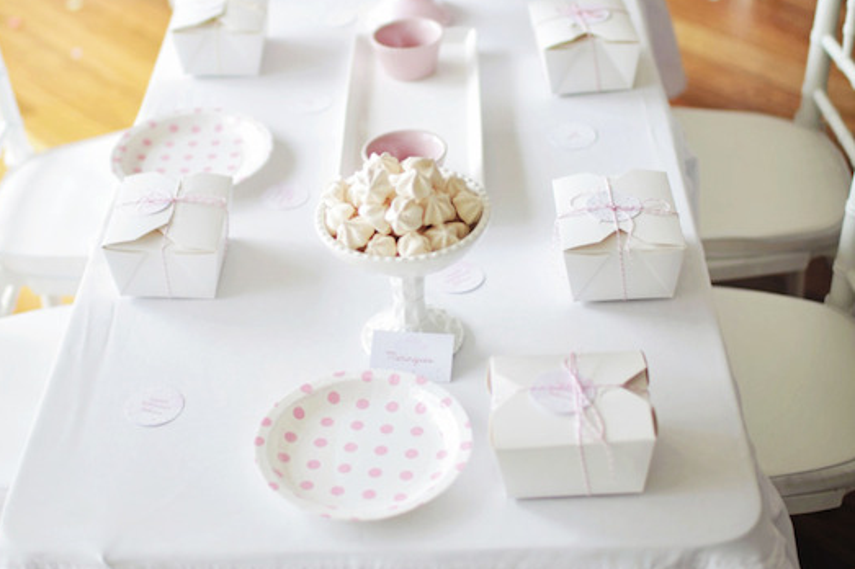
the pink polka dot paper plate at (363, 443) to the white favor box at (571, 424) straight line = 0.8 feet
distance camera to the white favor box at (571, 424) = 6.8 feet
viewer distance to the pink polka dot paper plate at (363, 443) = 7.2 feet
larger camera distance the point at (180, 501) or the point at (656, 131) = the point at (656, 131)
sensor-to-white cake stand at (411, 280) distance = 7.3 feet
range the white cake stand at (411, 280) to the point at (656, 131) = 1.7 feet
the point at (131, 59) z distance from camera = 13.8 feet
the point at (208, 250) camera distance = 7.7 feet
